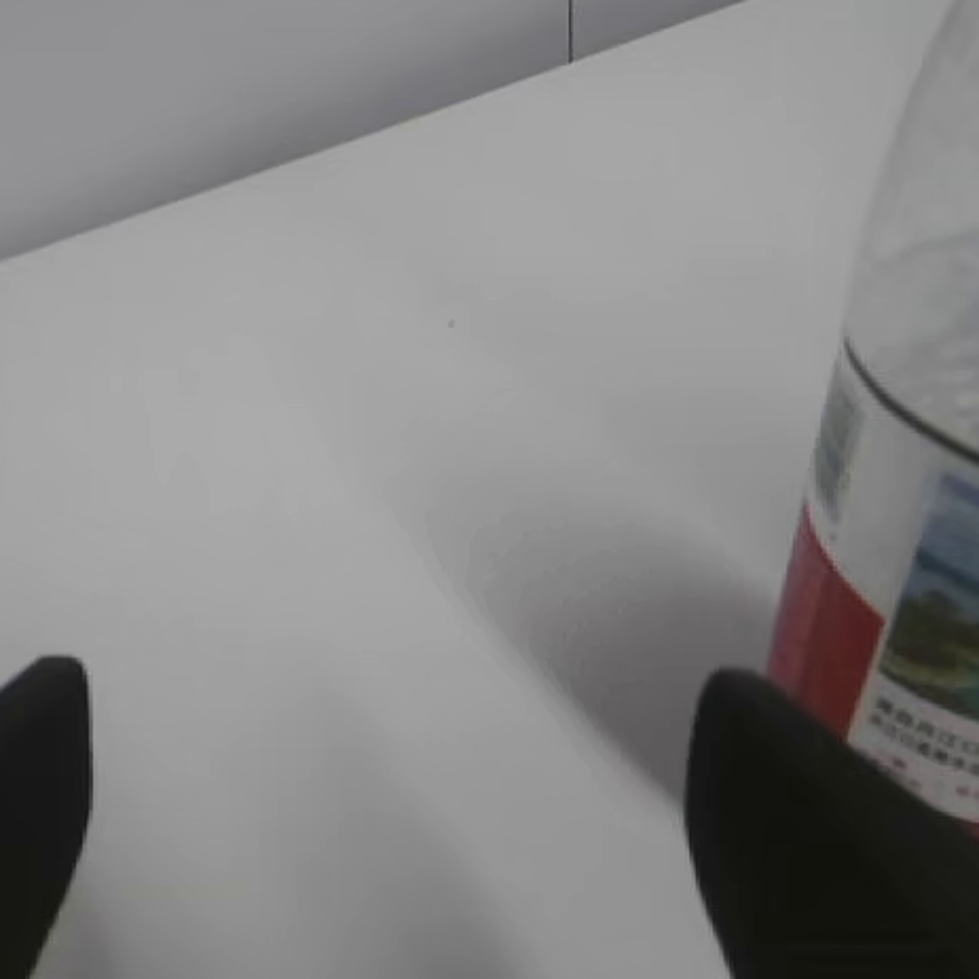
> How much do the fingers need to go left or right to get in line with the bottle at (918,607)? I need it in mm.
For the bottle at (918,607): 73 mm right.
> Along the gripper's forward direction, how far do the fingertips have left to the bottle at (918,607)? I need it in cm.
I'd say 3 cm.
